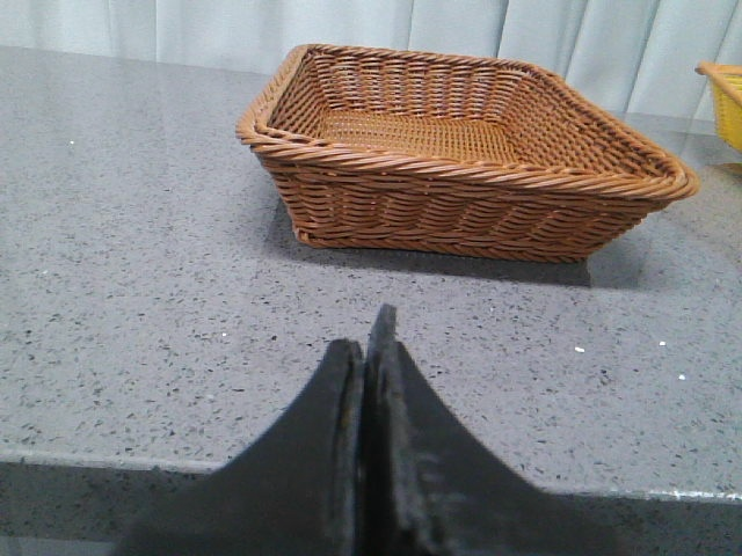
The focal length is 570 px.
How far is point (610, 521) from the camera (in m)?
0.194
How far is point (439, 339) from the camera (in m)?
0.255
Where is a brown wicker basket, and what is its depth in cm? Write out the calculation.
Pixel: (464, 198)
Endpoints: (241, 141), (690, 168)
Span in pixels = √((690 - 241)² + (168 - 141)²) = 450 px
Physical span ≈ 23.3 cm
Distance = focal length · physical span / span in pixels = 570 · 23.3 / 450 = 29.5 cm
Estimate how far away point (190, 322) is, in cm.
24.7
